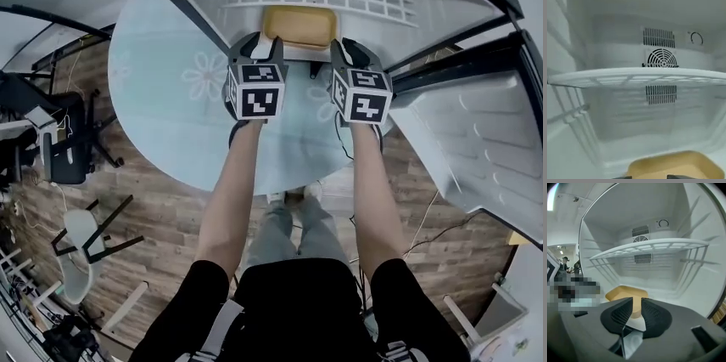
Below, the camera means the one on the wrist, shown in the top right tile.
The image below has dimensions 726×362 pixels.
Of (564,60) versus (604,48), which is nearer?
(564,60)

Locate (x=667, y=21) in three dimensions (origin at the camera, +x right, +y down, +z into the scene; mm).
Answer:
(77, -185, 289)

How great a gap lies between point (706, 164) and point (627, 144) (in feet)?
0.64

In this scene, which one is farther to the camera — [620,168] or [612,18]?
[612,18]

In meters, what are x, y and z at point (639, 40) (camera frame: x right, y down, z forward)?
(0.007, -0.120, 0.278)

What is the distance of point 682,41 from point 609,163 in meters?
0.39

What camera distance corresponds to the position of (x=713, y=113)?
0.30 m

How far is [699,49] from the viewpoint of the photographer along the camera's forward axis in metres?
0.31

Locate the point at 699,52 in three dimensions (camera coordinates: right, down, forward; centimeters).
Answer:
(18.2, -11.8, 30.9)

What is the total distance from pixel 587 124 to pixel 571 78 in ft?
0.40

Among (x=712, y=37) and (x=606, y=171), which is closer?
(x=606, y=171)

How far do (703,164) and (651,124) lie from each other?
0.16m

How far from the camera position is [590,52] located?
0.805ft

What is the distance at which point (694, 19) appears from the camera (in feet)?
0.89

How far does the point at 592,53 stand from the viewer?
24.9 centimetres

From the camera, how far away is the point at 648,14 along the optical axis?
0.27m

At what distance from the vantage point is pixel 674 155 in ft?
0.68

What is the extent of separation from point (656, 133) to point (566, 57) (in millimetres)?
258

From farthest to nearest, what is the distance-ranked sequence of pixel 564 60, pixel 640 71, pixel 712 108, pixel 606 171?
pixel 712 108 → pixel 606 171 → pixel 564 60 → pixel 640 71

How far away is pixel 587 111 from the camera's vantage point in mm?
216

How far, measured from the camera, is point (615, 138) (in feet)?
0.86

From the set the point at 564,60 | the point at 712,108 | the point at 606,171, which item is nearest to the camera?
the point at 564,60

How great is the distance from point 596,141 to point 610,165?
0.08m
